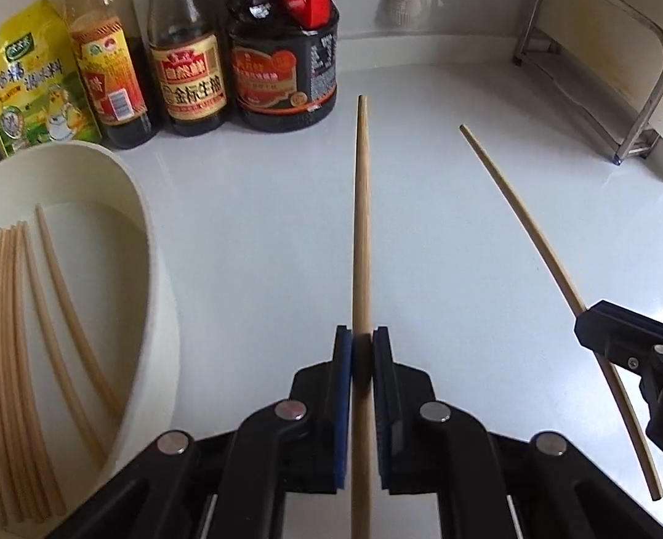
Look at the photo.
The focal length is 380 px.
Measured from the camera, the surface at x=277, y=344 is 234 millimeters away.
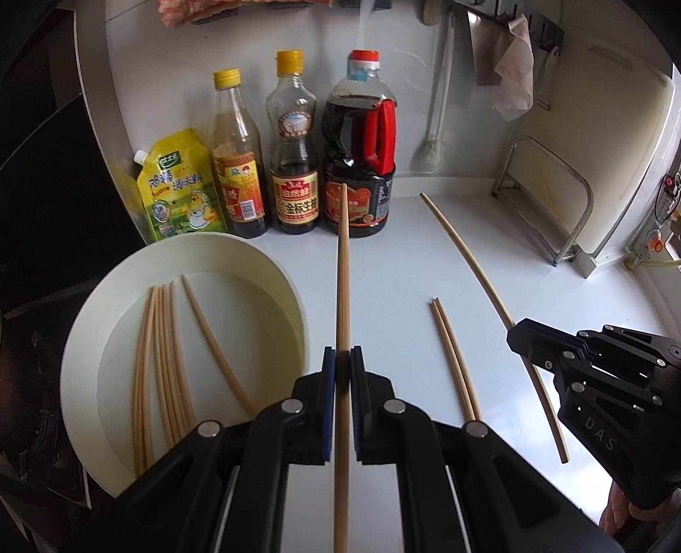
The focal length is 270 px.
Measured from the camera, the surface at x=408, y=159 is 427 millimeters away.
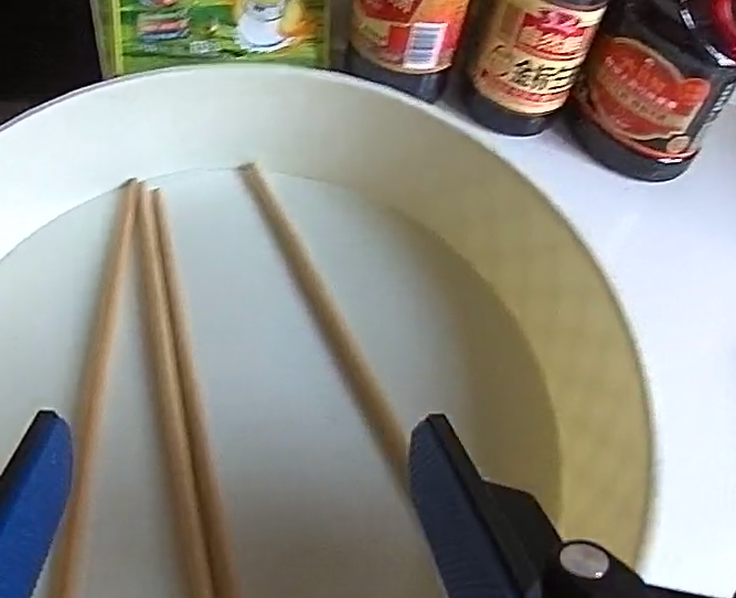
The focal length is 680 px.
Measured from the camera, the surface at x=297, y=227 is 307 millimeters away.
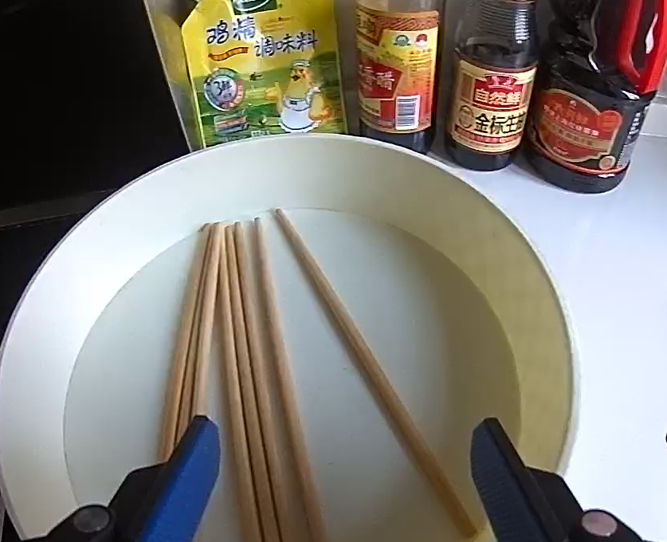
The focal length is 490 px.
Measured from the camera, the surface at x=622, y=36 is 274 millimeters away.
